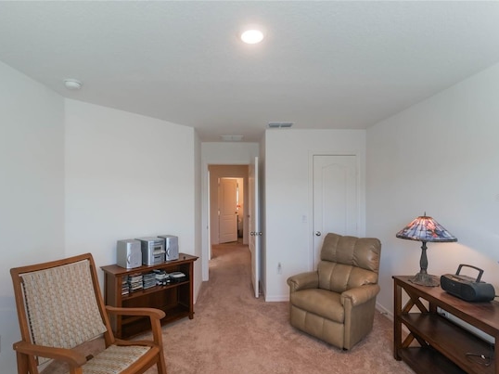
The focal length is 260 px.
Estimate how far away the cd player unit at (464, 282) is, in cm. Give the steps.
Edges: (441, 275), (494, 298)
Real size ~ 38.6 cm
Apparent size = sqrt((494 - 441)**2 + (298 - 275)**2) = 58 px
Distance from the camera = focal length * real size / apparent size = 260 * 38.6 / 58 = 173.0 cm
